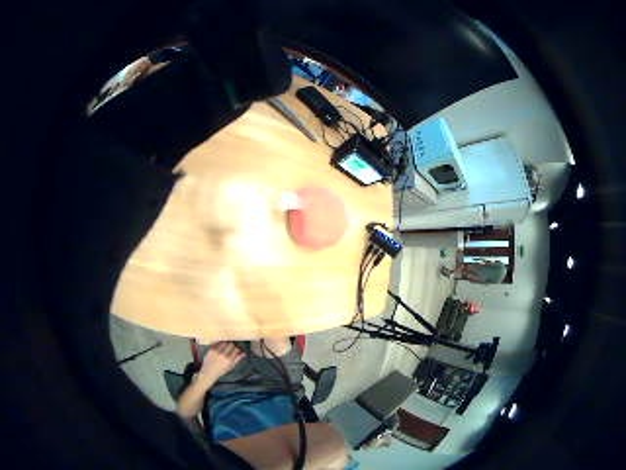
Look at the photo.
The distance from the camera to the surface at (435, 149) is 22.6 inches.
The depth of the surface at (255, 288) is 10.3 inches.
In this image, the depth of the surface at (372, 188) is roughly 17.7 inches.
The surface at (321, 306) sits 13.0 inches from the camera.
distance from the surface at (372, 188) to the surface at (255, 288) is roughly 16.8 inches
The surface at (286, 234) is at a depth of 12.0 inches.
